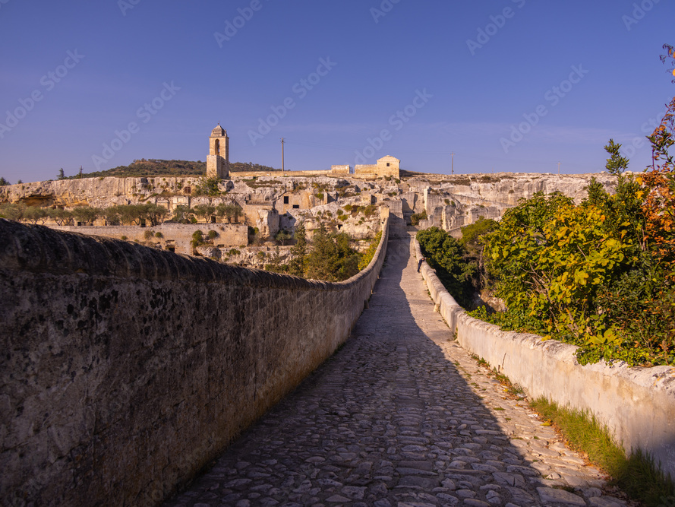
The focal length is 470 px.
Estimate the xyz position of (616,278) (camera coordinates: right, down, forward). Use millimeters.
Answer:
(2680, 240, 4488)

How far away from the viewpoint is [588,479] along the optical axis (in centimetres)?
330

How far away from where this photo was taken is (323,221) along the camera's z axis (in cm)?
5006

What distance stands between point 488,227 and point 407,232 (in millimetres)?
8937

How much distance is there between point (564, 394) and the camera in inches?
171

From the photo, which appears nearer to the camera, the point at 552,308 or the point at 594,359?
the point at 594,359

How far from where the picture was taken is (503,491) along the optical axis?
3.14 meters

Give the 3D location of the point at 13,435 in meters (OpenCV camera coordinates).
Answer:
(-1.20, 0.67, 1.71)

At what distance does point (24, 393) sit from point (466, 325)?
345 inches

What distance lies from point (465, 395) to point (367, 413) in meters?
1.53

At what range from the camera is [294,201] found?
64976mm

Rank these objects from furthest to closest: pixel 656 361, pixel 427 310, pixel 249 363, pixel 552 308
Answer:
pixel 427 310 > pixel 552 308 > pixel 249 363 > pixel 656 361

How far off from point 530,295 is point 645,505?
3.44 metres

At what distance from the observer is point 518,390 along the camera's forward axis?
580 cm

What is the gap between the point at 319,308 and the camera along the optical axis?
7323mm

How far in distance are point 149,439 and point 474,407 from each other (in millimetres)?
3872

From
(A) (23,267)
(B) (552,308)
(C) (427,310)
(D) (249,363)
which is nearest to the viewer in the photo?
(A) (23,267)

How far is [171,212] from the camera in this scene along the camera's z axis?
6072cm

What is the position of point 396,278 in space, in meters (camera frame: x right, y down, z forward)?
(2.96, 1.25, 23.25)

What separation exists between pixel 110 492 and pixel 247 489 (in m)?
1.08

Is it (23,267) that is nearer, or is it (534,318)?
(23,267)

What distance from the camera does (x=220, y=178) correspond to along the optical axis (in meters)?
78.2

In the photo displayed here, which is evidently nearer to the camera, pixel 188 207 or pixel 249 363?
pixel 249 363
